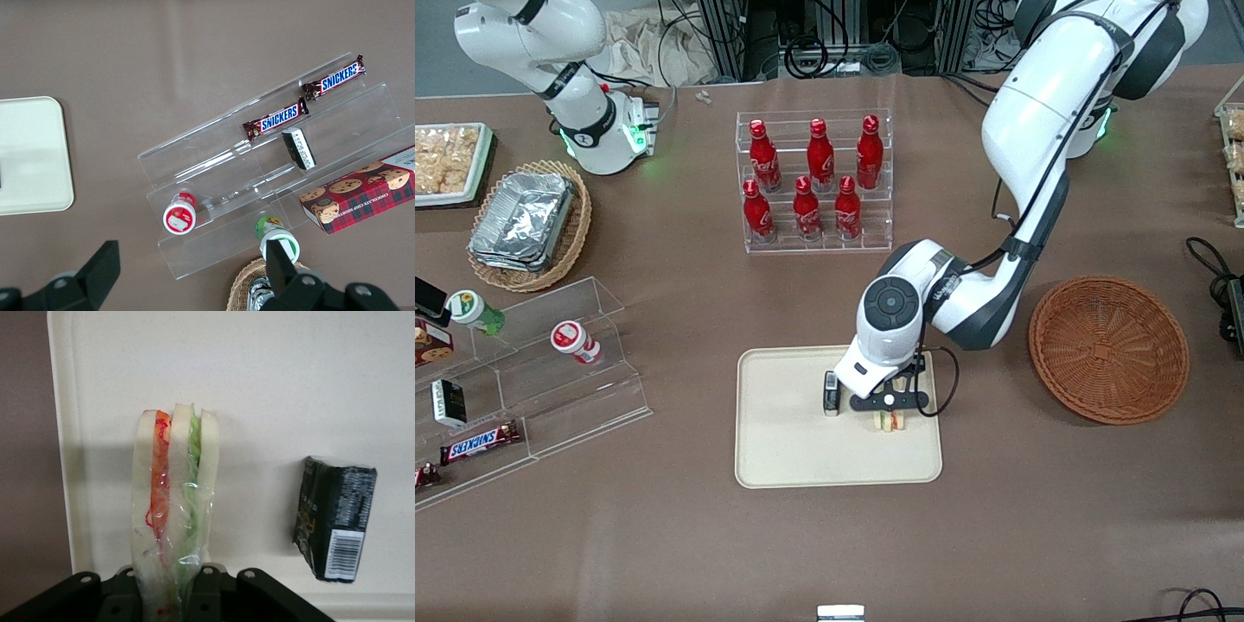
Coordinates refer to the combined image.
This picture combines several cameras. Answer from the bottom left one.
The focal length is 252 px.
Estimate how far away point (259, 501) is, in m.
0.205
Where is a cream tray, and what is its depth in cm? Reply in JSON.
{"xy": [291, 389], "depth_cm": 19.0}
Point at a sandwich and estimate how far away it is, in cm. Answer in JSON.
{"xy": [171, 499], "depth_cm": 13.1}
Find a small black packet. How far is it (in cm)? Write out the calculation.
Pixel: (334, 518)
Endpoints: (320, 579), (341, 466)
Size in the image = √((341 - 320)² + (579 - 466)²) = 115 px
Actual size ≈ 7.2 cm
Depth = focal length · actual size / size in the image = 252 · 7.2 / 115 = 15.8 cm
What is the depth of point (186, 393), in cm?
19.2
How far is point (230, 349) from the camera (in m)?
0.186
